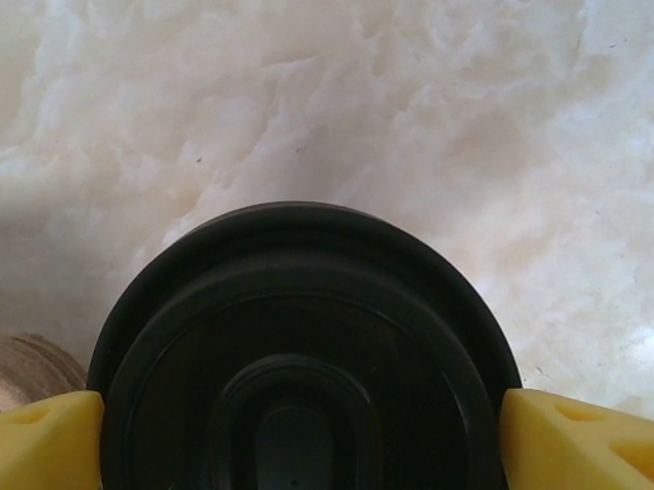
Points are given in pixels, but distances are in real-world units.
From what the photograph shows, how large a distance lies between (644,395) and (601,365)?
0.80 inches

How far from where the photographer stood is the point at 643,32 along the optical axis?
0.20 metres

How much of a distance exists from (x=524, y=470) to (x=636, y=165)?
0.16 m

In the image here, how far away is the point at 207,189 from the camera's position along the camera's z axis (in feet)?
0.68

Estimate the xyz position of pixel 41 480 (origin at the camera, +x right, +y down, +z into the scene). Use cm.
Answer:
(-4.2, 3.5, 7.2)

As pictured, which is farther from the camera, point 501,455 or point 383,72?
point 383,72

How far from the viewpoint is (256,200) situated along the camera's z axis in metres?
0.21

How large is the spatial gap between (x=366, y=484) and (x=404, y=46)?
17.1cm

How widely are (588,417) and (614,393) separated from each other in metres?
0.15

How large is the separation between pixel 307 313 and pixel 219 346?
0.02m

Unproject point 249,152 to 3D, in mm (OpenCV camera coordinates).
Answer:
(-33, -39, 207)

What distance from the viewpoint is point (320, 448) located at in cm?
8.8

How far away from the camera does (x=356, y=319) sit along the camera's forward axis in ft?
0.29

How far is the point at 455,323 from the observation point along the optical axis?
4.11 inches

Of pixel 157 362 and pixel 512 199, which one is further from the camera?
pixel 512 199

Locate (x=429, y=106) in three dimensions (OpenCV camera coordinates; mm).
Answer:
(42, -57, 204)

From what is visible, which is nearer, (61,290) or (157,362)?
(157,362)

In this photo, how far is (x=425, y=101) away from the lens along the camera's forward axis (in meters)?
0.20

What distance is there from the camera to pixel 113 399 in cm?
9.1

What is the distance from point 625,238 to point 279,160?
143 mm

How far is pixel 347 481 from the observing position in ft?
0.30
